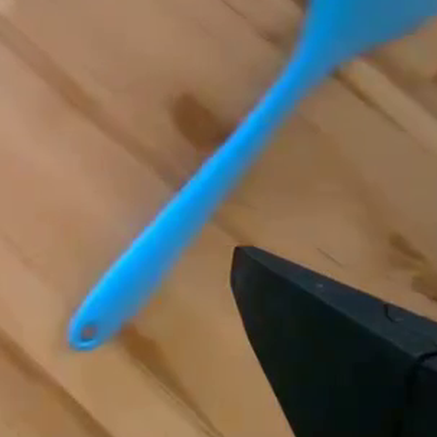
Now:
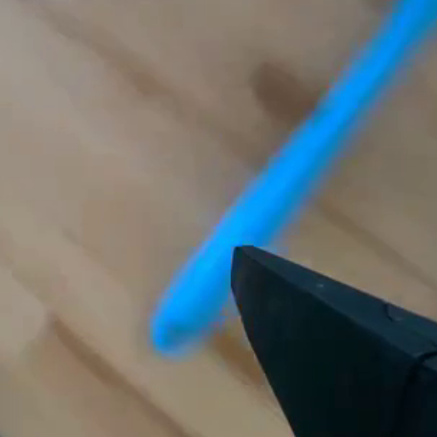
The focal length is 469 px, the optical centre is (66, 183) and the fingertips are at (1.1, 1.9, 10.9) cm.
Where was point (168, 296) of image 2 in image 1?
[86, 293]
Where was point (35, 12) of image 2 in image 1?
out of view
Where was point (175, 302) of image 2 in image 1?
[91, 299]
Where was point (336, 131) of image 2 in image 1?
[242, 162]
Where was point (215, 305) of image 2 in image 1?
[131, 303]
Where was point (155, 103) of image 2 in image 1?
[84, 117]
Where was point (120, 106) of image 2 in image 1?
[53, 117]
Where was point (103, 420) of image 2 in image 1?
[19, 408]
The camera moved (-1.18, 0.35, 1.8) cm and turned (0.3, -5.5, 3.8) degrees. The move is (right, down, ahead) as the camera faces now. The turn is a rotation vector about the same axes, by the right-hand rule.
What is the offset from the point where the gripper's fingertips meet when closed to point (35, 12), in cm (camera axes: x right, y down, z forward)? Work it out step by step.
In image 1: out of view, so can't triangulate
Depth ≈ 22.9 cm
Right of the camera = (x - centre x) * depth / focal length = (35 - 66) * 22.9 / 469 = -1.5 cm
Down from the camera = (y - centre y) * depth / focal length = (12 - 183) * 22.9 / 469 = -8.3 cm
Offset = (right, down, depth) - fingertips = (-1.5, -8.3, 22.9) - (1.1, 1.9, 10.9) = (-2.6, -10.2, 12.0) cm
Would closing now pinch that exact spot? no
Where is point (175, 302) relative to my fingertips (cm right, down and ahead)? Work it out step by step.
In image 1: (91, 299)
Lens distortion: small
Without the rotation = (91, 299) rotated by (-0.3, 5.5, -3.8) degrees = (144, 299)
Disparity in x = 144 - 175 = -31 px
Pixels from centre = 144 - 66 = 78 px
Depth = (focal length * move right - pixels from centre * move ahead) / disparity = (469 * (-1.18) - 78 * 1.8) / (-31) = (-553.42 - 140.4) / (-31) = -693.82 / (-31) = 22.4 cm
Right of the camera = (x - centre x) * depth / focal length = (175 - 66) * 22.4 / 469 = 5.2 cm
Down from the camera = (y - centre y) * depth / focal length = (302 - 183) * 22.4 / 469 = 5.7 cm
Offset = (right, down, depth) - fingertips = (5.2, 5.7, 22.4) - (1.1, 1.9, 10.9) = (4.1, 3.8, 11.5) cm
Would closing now pinch that exact spot? no
